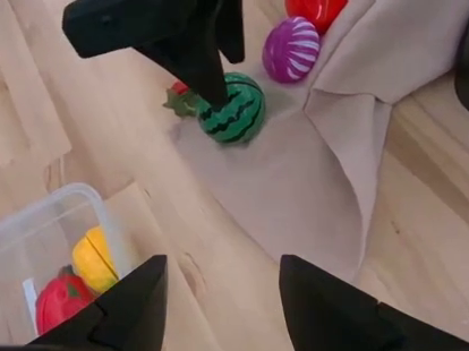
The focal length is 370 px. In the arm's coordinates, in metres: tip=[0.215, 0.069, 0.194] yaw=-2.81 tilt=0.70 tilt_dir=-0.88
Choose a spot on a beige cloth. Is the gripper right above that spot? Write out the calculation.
Beige cloth: at (367, 125)
Where the gripper would land: (280, 299)
Error right in the image ≈ 0.082 m
Error up in the image ≈ 0.141 m
Image right, in the arm's axes = (cos(yaw), sin(yaw)) = (cos(-2.81), sin(-2.81)) = (-0.946, -0.326)
Image up, in the arm's axes = (-sin(yaw), cos(yaw)) = (0.326, -0.946)
Move = error right × image right + error up × image up = 0.082 × (-0.946, -0.326) + 0.141 × (0.326, -0.946) = (-0.032, -0.160) m
New position = tip + move = (0.215, 0.069) + (-0.032, -0.160) = (0.183, -0.091) m
Length of the move = √((-0.032)² + (-0.160)²) = 0.163 m
Lined up (within 0.02 m)? 0.163 ≥ 0.02, so no
